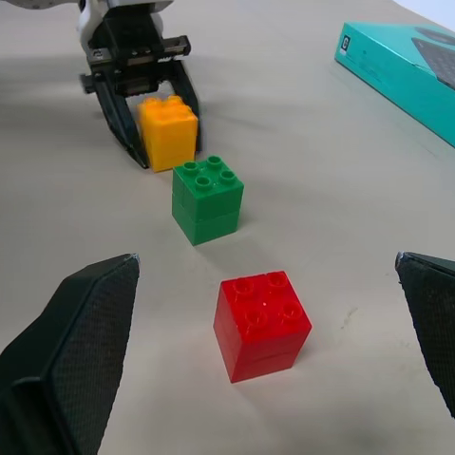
Tell me how far into the scene the red cube located at column 261, row 322 sits, measured from the camera. [cm] Number only.

14.7

The small green studded plastic cube located at column 209, row 191 and the red cube located at column 261, row 322: distance? [cm] Number only.

8.4

Looking at the picture, what's the actual width of the small green studded plastic cube located at column 209, row 191? [cm] Number only.

4.0

